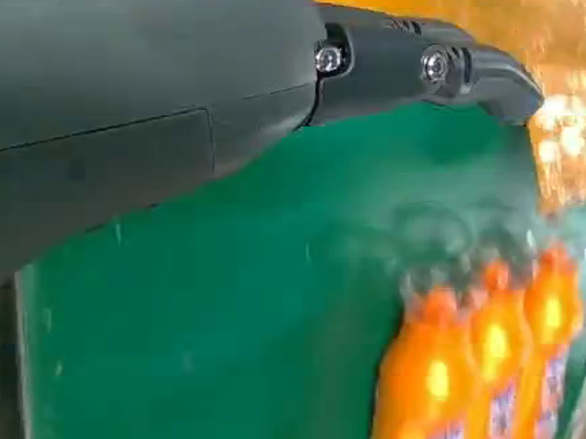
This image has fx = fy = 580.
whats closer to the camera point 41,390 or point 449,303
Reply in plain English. Measured from the camera, the closer of point 41,390 and point 449,303 is point 41,390.
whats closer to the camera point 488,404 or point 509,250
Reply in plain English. Measured from the camera, the closer of point 488,404 and point 509,250 is point 488,404.
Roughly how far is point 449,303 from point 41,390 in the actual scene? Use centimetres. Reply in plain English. The distance separating point 449,303 and point 41,390 is roughly 25.6 cm.
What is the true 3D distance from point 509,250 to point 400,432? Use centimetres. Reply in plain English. The real-world distance between point 509,250 and point 400,432 is approximately 21.0 cm.
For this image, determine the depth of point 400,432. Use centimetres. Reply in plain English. In camera coordinates, point 400,432 has a depth of 39.7 cm.
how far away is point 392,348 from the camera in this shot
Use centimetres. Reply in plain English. Point 392,348 sits 41.4 cm from the camera.
